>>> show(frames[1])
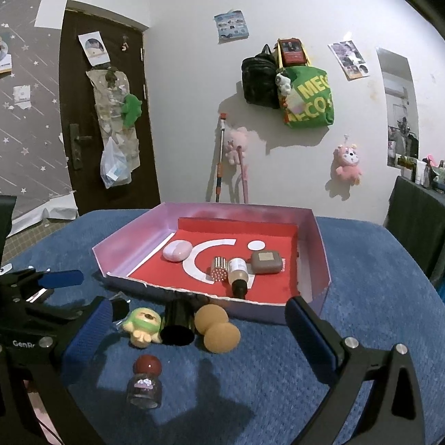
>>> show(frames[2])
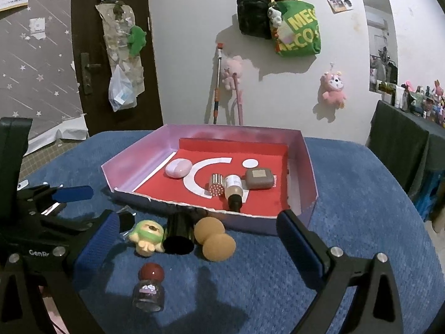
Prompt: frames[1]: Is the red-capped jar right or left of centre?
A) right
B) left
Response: B

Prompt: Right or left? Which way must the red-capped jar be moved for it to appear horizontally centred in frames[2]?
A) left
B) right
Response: B

